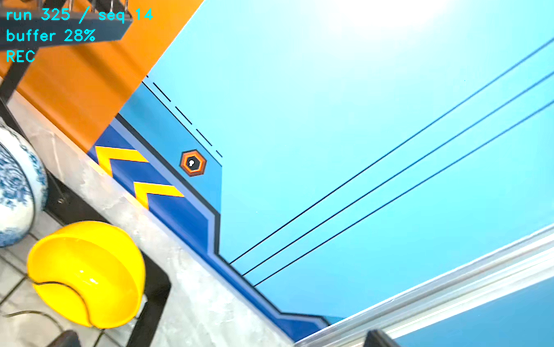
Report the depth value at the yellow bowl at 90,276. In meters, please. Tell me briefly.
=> 0.26 meters or so.
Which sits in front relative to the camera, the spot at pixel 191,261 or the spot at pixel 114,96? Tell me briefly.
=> The spot at pixel 114,96 is the nearer one.
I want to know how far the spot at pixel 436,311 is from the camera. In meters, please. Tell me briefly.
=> About 0.54 meters.
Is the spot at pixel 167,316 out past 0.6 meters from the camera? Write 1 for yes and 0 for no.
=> 0
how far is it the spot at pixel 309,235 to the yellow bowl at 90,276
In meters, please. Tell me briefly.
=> My estimate is 0.35 meters.
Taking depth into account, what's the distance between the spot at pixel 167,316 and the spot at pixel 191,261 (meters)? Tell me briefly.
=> Roughly 0.11 meters in a straight line.
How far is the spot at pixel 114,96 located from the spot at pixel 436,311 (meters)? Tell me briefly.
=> 0.64 meters
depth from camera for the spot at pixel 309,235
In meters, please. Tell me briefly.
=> Roughly 0.51 meters from the viewpoint.
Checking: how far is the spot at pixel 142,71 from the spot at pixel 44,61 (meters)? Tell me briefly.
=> I'd say 0.15 meters.
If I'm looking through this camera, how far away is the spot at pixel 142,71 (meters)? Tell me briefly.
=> About 0.38 meters.
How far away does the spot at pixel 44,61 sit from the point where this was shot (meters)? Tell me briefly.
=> Approximately 0.36 meters.
